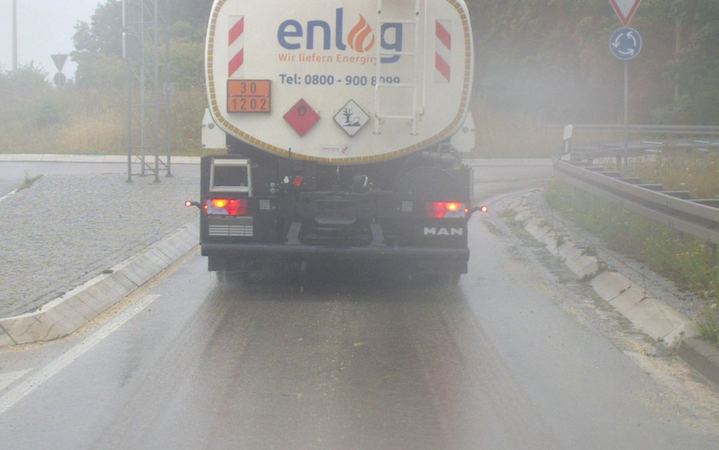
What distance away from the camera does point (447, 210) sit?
16486 mm

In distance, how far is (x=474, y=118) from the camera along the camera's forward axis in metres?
16.8

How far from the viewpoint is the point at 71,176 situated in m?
13.9

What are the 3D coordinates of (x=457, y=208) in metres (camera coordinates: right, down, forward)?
(0.85, -0.14, 16.53)

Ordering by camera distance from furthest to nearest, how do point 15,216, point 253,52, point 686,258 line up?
1. point 686,258
2. point 253,52
3. point 15,216

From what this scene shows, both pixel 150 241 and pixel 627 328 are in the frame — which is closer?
pixel 150 241

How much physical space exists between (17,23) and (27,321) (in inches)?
84.0

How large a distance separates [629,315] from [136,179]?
14.6 ft

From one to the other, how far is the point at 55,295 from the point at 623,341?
4.28 metres

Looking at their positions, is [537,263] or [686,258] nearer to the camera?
[537,263]

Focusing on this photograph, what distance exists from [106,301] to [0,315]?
76 centimetres

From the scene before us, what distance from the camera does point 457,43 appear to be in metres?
16.8

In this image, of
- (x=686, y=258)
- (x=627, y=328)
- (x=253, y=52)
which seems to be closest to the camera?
(x=627, y=328)

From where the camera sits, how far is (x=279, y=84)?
16810mm

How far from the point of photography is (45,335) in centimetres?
1373

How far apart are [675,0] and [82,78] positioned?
23.4 metres

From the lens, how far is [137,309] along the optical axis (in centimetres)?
1659

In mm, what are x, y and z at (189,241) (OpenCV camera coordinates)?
(-1244, 123, 14068)

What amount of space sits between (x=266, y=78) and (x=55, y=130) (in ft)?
11.1

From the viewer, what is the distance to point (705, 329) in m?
13.9

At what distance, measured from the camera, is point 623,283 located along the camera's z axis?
18.6 meters

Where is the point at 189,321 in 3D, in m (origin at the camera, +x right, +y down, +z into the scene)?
(-1.26, 0.71, 14.21)
